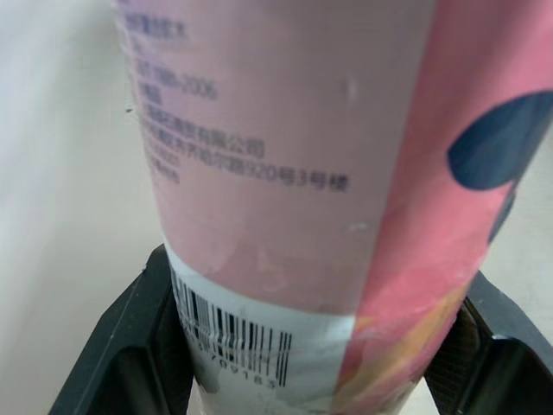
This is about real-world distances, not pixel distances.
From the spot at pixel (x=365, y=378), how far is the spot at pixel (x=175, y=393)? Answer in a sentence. In the real scene, the spot at pixel (x=365, y=378) and the spot at pixel (x=175, y=393) are separated by 3.6 cm, point to point.
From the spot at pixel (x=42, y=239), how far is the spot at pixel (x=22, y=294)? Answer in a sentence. In the real scene, the spot at pixel (x=42, y=239) and the spot at pixel (x=22, y=294) are separated by 2.1 cm, point to point.
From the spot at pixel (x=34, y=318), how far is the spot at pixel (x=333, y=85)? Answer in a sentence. In the real scene, the spot at pixel (x=34, y=318) and the spot at pixel (x=333, y=85) are separated by 12.7 cm, point to point.
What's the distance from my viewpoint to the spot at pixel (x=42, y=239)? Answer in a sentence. The spot at pixel (x=42, y=239) appears at a camera distance of 12.8 cm.
